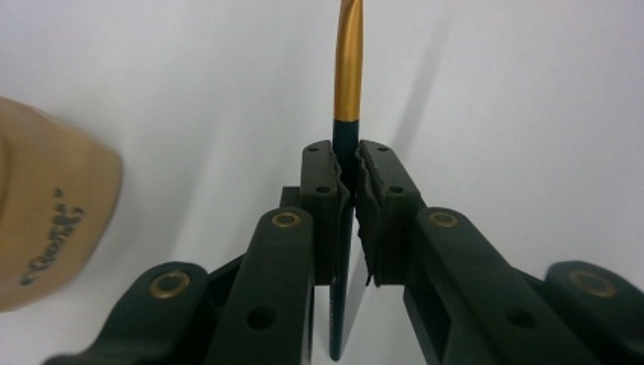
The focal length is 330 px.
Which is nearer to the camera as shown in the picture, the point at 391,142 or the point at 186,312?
the point at 186,312

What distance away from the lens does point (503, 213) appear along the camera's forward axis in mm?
147

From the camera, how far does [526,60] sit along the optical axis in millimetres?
150

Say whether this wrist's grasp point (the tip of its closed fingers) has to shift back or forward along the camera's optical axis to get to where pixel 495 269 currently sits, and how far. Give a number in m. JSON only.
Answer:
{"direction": "back", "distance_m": 0.052}

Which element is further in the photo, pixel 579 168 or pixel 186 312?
pixel 579 168

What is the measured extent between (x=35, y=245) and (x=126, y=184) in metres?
0.05

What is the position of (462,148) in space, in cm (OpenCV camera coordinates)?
(6.4, -1.6, 14.9)

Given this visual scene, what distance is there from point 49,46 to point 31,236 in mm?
104

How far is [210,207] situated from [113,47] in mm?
91

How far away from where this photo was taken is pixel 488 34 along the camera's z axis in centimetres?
15.1

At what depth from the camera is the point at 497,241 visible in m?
0.15

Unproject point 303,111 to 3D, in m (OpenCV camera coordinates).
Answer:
(-0.009, -0.033, 0.153)

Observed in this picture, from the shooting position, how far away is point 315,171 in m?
0.09

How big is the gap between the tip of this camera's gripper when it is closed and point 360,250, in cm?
4.5

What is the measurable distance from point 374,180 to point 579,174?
0.12 m

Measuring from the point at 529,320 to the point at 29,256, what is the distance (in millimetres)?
147

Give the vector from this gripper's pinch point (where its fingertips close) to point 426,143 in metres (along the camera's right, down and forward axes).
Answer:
(0.038, -0.020, 0.038)

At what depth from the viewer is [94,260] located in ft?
0.50

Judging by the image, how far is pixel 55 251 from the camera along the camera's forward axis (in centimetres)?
12.3

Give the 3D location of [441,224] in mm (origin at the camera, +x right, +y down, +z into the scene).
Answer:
(27, 9, 74)

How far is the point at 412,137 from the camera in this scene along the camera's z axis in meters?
0.15

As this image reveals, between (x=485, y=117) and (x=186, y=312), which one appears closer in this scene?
(x=186, y=312)

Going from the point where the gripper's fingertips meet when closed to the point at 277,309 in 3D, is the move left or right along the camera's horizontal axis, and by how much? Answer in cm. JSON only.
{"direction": "left", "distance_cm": 1.7}

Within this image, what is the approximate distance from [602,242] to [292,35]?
0.17 meters

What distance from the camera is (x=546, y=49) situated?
15.0 cm
